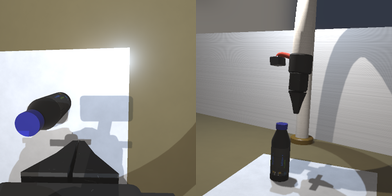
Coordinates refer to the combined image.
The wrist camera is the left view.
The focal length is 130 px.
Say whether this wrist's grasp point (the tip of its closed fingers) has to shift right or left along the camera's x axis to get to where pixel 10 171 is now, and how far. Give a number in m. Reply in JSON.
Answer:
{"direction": "left", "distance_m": 0.198}

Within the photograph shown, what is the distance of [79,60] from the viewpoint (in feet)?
0.906

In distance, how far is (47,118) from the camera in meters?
0.168

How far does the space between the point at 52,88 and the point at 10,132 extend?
149 millimetres

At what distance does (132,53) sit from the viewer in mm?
276

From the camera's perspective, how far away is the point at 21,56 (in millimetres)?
273

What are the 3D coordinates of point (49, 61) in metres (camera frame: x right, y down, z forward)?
(-0.105, -0.079, 0.275)

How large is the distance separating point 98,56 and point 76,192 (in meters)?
0.254

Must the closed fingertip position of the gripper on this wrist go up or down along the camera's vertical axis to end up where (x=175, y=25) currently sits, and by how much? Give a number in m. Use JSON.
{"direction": "up", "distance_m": 0.196}

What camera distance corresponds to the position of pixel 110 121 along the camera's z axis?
0.296 m

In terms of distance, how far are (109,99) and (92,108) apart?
0.042m

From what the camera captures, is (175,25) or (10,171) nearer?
(175,25)

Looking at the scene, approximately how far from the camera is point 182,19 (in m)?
0.269

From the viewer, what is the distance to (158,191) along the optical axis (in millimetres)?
322

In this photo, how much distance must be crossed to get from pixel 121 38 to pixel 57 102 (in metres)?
0.186

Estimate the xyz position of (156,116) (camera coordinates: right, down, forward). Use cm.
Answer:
(12.9, 4.1, 29.6)

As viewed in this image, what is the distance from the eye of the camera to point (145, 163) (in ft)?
1.022

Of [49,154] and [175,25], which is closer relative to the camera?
[175,25]

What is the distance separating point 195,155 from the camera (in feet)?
1.018

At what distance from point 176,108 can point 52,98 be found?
26.3 cm

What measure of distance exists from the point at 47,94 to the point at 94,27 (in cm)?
17.4

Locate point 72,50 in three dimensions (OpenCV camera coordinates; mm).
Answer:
(-54, -102, 273)

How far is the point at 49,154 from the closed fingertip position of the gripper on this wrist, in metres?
0.216
